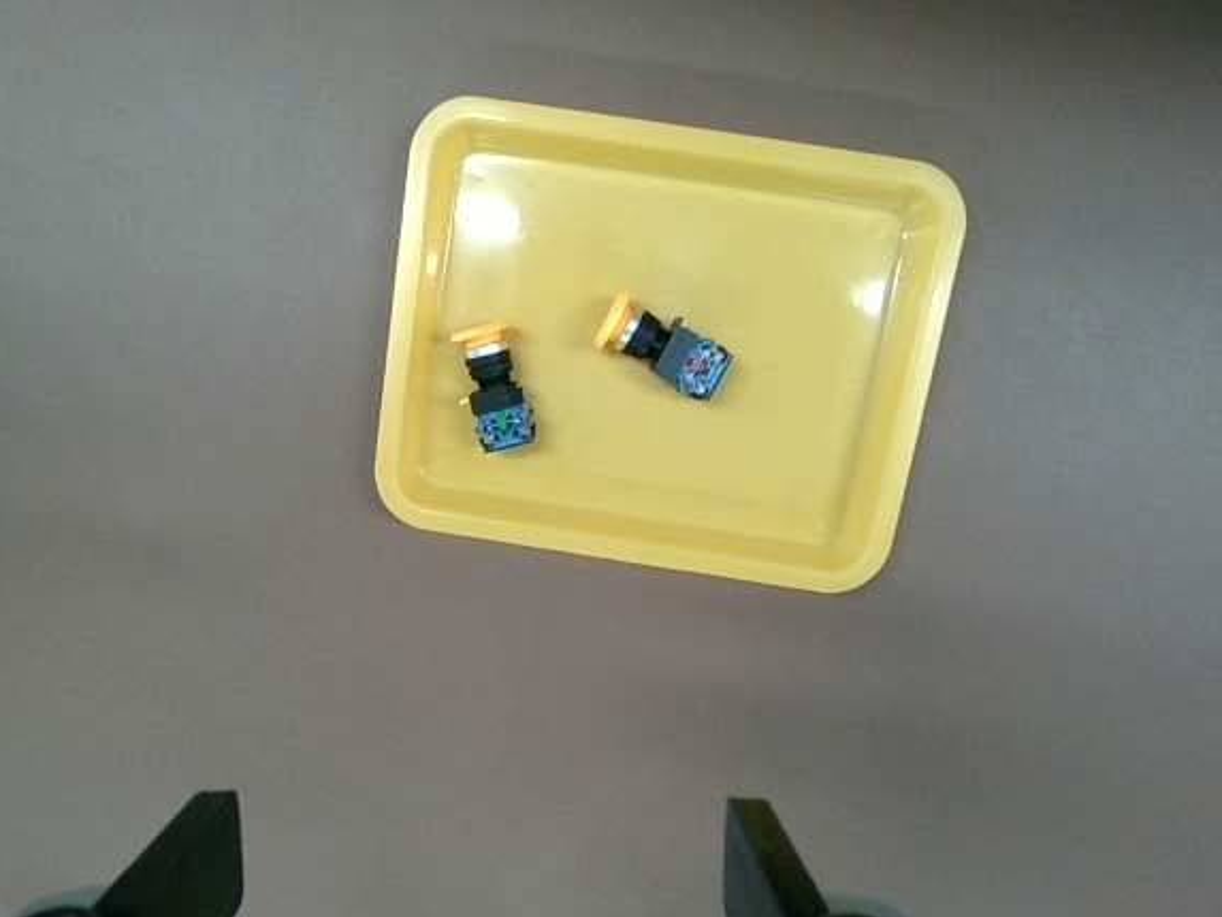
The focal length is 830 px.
**Question:** Judging by the image, how wide do you think the yellow tray is?
A: 9.1 inches B: 13.1 inches
**Answer:** B

**Question:** Estimate the distance from the camera to the yellow tray.
A: 20.4 inches B: 35.6 inches
**Answer:** A

